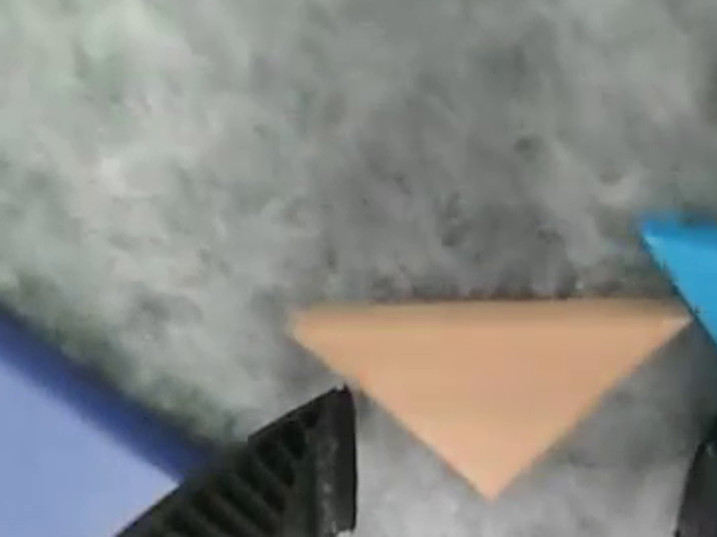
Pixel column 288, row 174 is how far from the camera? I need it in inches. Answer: Approx. 4.6 in
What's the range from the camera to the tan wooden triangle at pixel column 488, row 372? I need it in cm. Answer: Approx. 11.0 cm
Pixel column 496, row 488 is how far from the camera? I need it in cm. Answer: Approx. 11.5 cm
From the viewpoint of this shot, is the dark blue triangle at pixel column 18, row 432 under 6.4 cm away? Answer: No
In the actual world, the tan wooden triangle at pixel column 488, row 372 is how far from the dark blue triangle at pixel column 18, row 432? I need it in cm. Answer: Approx. 6.4 cm
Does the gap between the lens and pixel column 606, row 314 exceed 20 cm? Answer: No
